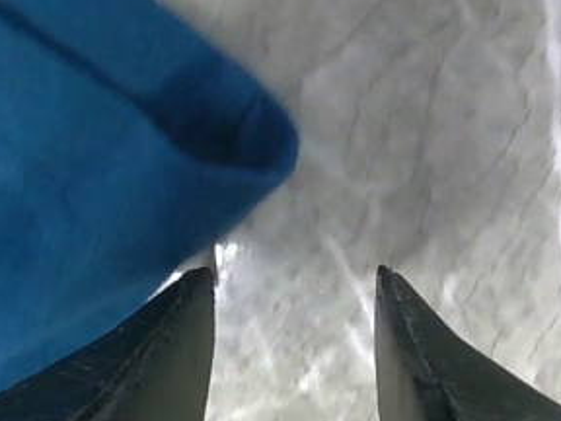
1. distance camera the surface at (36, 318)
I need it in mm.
155 millimetres.
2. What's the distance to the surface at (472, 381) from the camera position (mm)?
91 millimetres.
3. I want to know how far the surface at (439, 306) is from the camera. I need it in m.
0.161 metres.
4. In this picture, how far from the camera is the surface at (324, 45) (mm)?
134 millimetres.
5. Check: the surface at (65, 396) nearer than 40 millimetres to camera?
No.
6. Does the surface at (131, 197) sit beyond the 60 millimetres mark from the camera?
Yes.
